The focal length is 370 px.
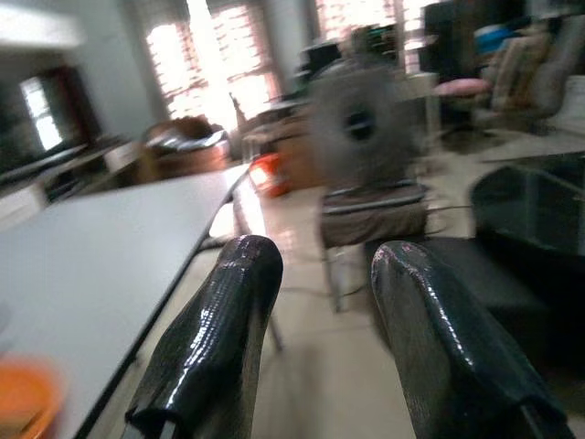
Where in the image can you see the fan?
(357,123)

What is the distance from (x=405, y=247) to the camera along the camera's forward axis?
9.7 cm

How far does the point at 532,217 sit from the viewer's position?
0.990 meters

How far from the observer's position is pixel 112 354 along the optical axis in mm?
454

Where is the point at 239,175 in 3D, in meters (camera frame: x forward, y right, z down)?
(1.084, -0.162, -0.128)

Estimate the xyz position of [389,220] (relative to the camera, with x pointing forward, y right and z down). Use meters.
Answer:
(1.226, 0.310, 0.004)

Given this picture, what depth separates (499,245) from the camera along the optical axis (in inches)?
38.62

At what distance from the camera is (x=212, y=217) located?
2.760 ft

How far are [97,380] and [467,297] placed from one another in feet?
1.481

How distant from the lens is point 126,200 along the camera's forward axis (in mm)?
1072

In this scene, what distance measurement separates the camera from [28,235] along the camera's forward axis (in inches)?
38.98

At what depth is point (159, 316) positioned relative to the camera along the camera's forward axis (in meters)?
0.543
